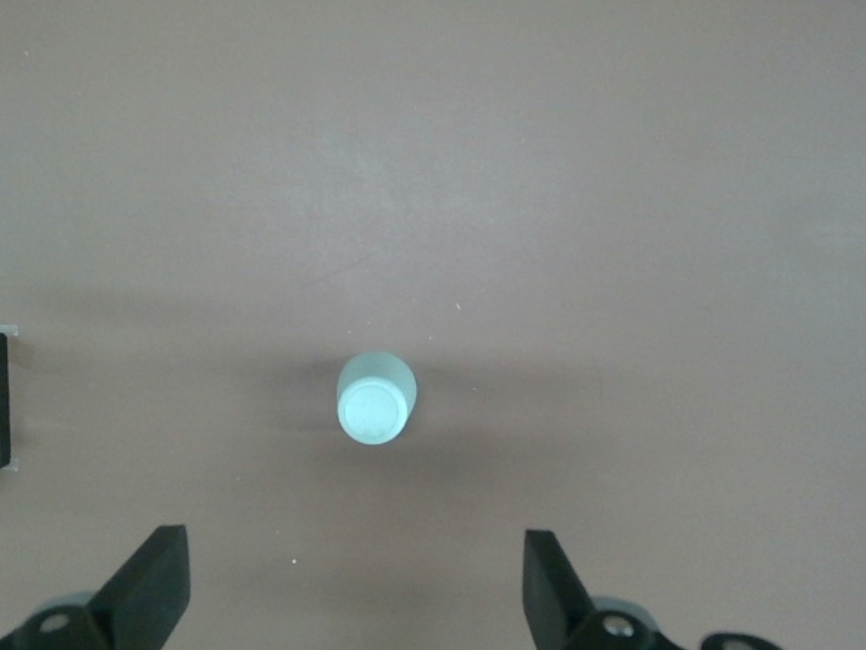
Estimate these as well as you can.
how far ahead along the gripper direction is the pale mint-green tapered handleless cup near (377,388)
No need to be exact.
About 29cm.
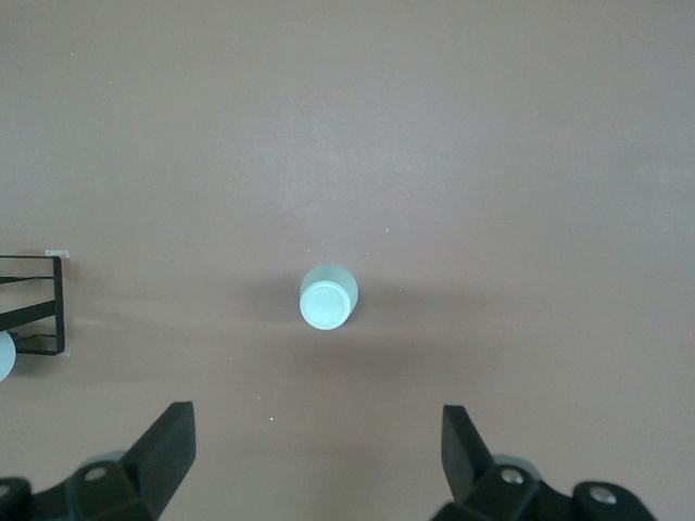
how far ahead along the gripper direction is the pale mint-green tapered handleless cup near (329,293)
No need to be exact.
About 30cm.
